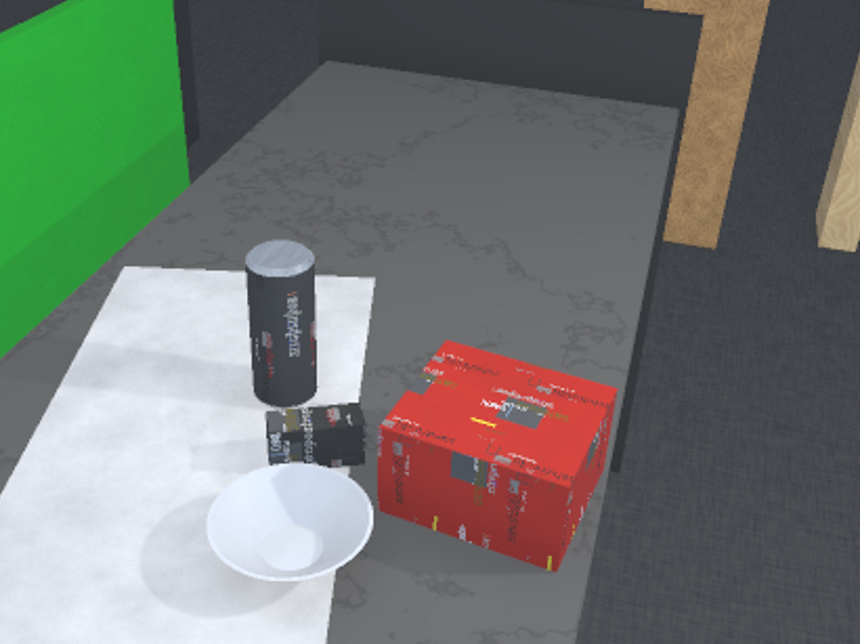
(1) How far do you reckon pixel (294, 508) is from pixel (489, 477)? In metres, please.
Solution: 0.148
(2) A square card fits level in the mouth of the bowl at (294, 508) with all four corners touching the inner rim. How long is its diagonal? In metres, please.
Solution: 0.107
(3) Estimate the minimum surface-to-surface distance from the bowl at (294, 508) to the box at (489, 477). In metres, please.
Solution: 0.015
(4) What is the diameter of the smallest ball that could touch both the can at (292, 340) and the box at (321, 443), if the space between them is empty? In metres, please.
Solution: 0.048
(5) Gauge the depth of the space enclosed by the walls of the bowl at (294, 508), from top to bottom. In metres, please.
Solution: 0.028
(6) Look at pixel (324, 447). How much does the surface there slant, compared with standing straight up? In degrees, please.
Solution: 0
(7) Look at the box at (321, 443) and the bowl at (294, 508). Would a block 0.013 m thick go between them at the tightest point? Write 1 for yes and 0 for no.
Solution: 1
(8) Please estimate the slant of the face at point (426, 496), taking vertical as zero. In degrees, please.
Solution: 0
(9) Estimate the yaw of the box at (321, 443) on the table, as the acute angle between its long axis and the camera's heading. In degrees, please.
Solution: 76
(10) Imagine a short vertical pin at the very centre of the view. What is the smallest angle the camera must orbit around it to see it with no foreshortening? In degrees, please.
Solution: 34
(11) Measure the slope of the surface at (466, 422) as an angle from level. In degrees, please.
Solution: 0
